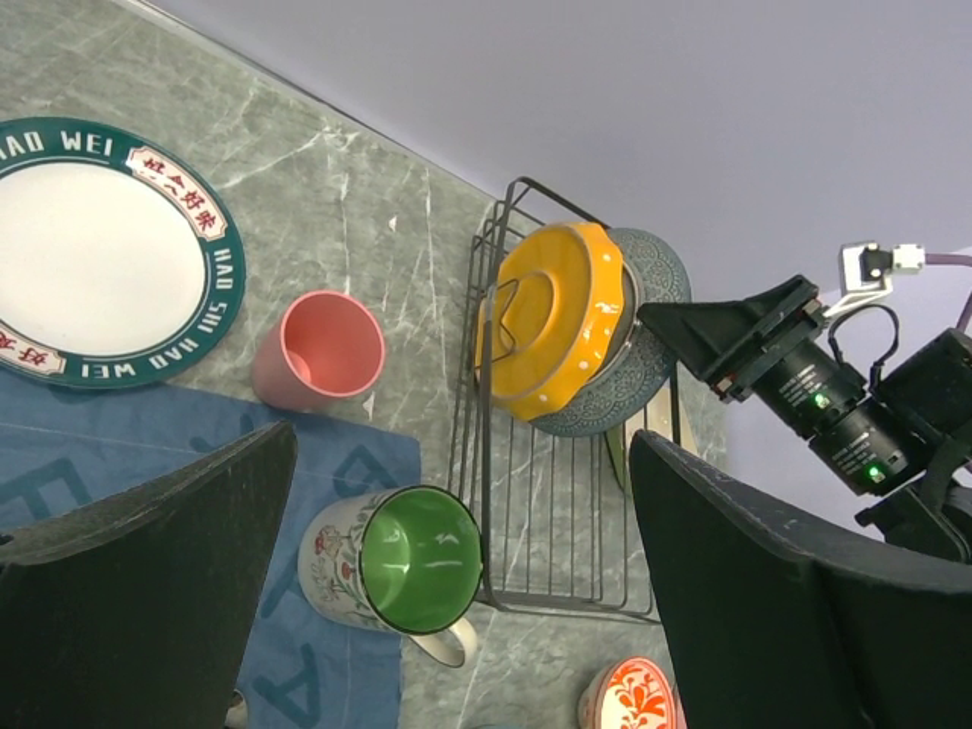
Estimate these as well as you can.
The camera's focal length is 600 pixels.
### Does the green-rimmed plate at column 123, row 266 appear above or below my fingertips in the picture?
In the picture, the green-rimmed plate at column 123, row 266 is above the fingertips.

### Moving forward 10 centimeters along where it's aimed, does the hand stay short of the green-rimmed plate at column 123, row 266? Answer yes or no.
yes

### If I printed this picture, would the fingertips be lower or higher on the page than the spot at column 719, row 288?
The fingertips are lower in the picture.

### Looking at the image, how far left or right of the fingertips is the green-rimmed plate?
The TCP must translate sideways to align with the green-rimmed plate, by 26.5 centimeters left.

